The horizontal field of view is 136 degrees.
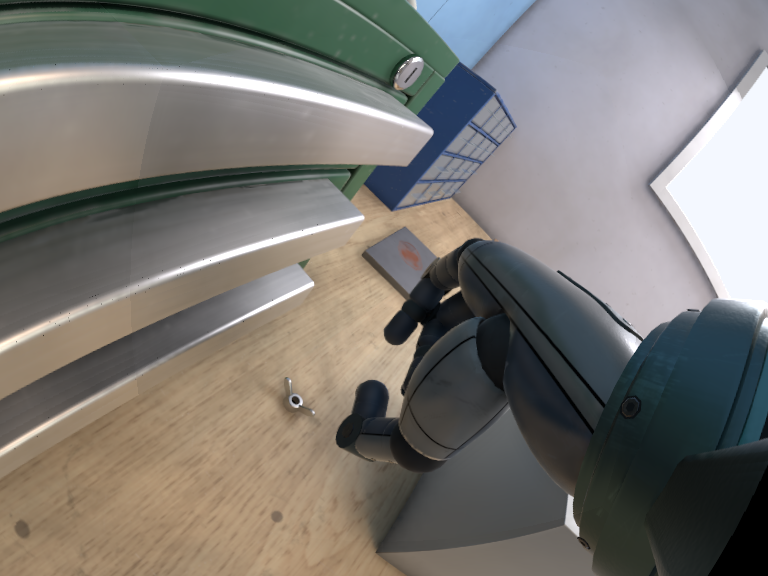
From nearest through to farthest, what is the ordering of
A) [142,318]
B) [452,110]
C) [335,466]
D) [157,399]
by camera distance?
1. [142,318]
2. [157,399]
3. [335,466]
4. [452,110]

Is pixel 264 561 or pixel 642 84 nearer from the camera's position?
pixel 264 561

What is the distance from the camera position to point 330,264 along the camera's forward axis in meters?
0.394

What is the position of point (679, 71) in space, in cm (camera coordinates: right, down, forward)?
(85.7, -62.8, 49.5)

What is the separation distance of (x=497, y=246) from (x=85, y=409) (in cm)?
17.4

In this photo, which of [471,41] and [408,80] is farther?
[471,41]

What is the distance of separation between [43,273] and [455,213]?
0.892m

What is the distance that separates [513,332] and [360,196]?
530 millimetres

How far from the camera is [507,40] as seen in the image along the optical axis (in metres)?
0.722

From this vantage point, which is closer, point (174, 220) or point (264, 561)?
point (174, 220)

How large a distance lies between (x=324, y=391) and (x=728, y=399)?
0.921ft

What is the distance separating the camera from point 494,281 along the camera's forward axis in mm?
93

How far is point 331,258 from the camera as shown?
0.402 meters

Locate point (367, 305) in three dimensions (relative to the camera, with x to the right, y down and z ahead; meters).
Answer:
(-0.020, 0.021, 0.387)

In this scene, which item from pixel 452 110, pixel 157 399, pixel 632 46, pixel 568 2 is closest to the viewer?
pixel 157 399

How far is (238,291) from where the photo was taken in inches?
6.56

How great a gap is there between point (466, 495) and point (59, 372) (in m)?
0.247

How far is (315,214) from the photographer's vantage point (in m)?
0.148

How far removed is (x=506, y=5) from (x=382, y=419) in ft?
3.239

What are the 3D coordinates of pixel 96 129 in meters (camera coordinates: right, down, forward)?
(-0.046, -0.025, 0.033)

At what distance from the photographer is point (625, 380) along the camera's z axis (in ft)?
0.148

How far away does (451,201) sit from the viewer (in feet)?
3.046

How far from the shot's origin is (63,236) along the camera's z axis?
61 millimetres
